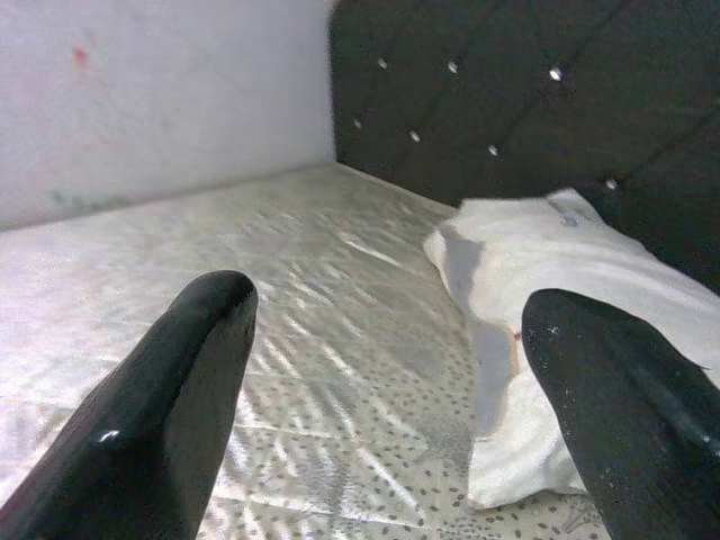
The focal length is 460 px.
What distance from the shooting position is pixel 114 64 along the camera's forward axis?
3.635 feet

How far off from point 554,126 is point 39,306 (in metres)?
1.01

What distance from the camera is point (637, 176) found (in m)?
0.81

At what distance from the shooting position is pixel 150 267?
3.021 ft

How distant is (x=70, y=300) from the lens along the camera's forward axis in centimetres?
81.6

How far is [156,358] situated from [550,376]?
74mm

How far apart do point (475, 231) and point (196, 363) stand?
28.44 inches

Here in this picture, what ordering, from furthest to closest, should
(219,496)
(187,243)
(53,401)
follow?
1. (187,243)
2. (53,401)
3. (219,496)

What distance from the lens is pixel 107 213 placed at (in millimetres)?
1180

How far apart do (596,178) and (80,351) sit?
938 mm

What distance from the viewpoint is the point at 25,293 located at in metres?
0.84

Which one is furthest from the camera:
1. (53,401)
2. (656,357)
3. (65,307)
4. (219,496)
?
(65,307)

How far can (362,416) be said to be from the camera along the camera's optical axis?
0.57m

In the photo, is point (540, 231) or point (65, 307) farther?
point (65, 307)

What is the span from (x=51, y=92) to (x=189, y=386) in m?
1.29

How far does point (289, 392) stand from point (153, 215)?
76.2cm

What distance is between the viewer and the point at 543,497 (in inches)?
18.45

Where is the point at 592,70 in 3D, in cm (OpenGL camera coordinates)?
(41.2, 35.8, -81.2)

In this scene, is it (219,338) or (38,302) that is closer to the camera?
(219,338)

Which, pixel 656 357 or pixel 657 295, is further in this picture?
pixel 657 295

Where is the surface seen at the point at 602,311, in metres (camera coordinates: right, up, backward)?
(0.044, -0.007, -0.083)

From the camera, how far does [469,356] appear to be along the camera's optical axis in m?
0.68

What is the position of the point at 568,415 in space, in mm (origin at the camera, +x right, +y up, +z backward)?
(39, -27, -86)
